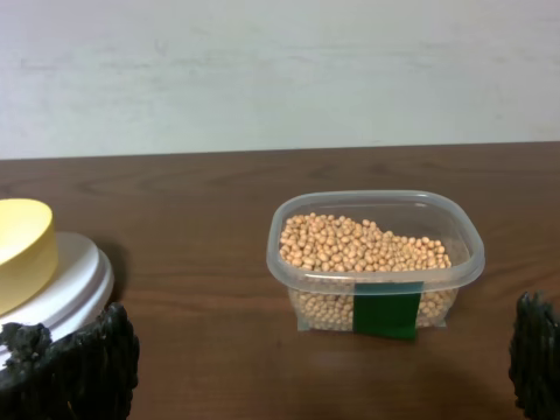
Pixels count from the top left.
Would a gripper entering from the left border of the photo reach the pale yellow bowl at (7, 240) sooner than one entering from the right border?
Yes.

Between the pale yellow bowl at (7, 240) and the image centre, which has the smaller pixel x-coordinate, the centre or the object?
The object.

